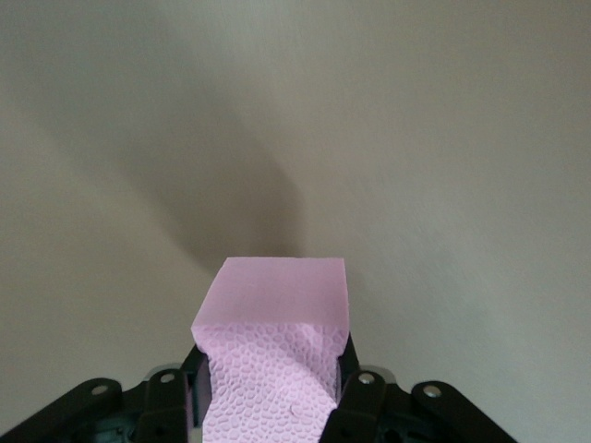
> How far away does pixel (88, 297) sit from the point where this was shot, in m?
Estimated at 0.257 metres.
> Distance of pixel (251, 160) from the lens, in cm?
I'd say 22.5 centimetres.
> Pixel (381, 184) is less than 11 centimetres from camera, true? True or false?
false
